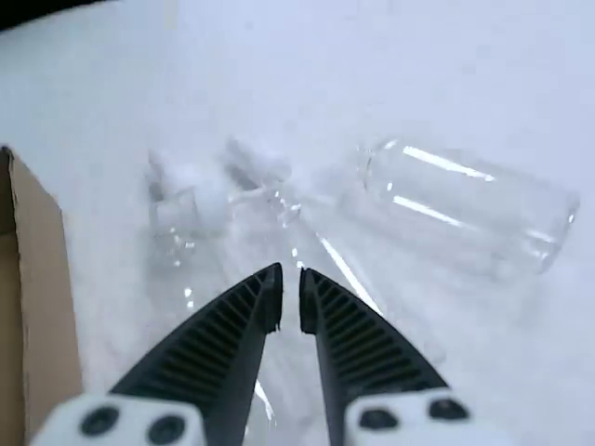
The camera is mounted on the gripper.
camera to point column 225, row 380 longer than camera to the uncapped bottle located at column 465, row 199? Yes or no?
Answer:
no
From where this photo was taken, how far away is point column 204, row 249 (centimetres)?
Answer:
roughly 23.6 centimetres
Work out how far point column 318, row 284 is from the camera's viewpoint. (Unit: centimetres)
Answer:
roughly 12.8 centimetres
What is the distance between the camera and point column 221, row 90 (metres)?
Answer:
roughly 0.297 metres
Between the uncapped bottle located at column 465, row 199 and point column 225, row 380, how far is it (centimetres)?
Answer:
roughly 20.4 centimetres
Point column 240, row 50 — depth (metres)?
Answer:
roughly 0.320 metres
